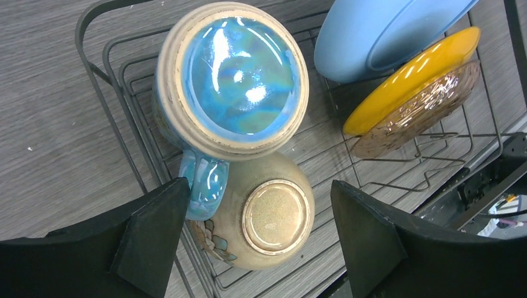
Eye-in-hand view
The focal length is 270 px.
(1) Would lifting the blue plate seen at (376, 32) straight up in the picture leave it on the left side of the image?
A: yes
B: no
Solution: B: no
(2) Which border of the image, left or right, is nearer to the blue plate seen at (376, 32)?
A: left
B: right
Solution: B: right
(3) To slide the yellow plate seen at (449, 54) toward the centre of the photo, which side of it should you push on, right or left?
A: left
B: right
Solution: B: right
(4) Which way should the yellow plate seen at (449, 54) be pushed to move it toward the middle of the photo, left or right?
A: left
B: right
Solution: A: left
